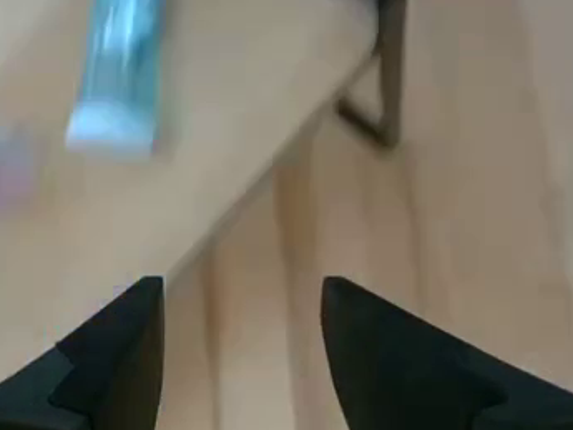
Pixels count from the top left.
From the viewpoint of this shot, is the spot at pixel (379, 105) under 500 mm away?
yes

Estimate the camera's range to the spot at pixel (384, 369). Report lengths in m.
Depth: 0.081 m.

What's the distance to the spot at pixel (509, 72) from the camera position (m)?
Depth: 0.303 m.

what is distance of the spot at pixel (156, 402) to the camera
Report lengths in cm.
8.8 cm, roughly.

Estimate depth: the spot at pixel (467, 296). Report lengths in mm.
I'd estimate 294 mm.

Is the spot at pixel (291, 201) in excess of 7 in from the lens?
yes

